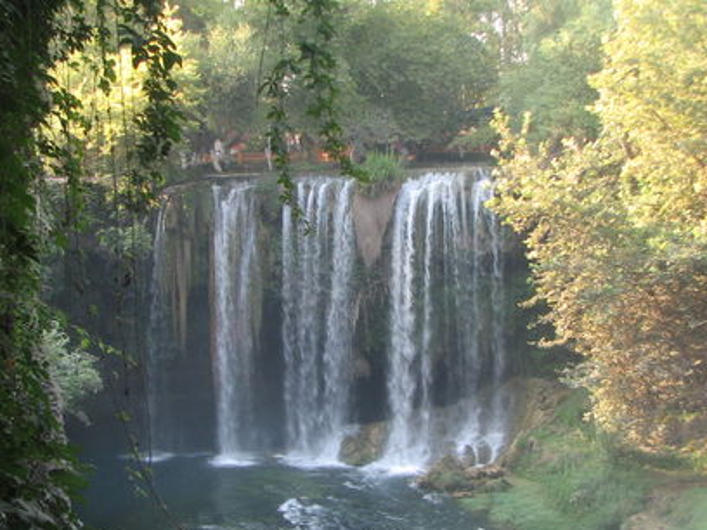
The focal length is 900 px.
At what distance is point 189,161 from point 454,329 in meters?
11.5

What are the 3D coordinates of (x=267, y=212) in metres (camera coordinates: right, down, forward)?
(-2.09, -1.29, 22.19)

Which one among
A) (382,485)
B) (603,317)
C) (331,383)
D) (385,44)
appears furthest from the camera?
(385,44)

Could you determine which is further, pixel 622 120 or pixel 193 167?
pixel 193 167

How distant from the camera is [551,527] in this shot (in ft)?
48.1

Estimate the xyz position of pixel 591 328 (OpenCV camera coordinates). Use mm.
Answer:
(3901, 1035, 14617)

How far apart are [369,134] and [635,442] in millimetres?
13916

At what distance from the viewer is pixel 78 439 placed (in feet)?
75.9

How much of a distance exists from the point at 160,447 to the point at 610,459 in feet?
38.9

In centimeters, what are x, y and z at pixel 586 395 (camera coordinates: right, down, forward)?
(482, 270, 1844)

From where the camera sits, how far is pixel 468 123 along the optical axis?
92.3 ft

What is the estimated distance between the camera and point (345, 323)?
71.1 ft

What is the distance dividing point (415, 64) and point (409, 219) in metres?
7.73

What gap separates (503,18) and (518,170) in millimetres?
19701

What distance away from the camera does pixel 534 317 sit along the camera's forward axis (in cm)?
2038

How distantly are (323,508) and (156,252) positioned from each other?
8557 mm

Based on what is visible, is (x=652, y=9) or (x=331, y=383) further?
(x=331, y=383)

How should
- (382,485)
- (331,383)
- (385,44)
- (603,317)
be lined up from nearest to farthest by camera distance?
(603,317) < (382,485) < (331,383) < (385,44)

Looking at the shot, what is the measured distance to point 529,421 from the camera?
63.4ft

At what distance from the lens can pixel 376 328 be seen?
21539 mm

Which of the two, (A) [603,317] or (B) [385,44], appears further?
(B) [385,44]

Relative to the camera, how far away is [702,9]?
50.7ft

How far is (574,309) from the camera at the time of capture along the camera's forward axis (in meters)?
14.8
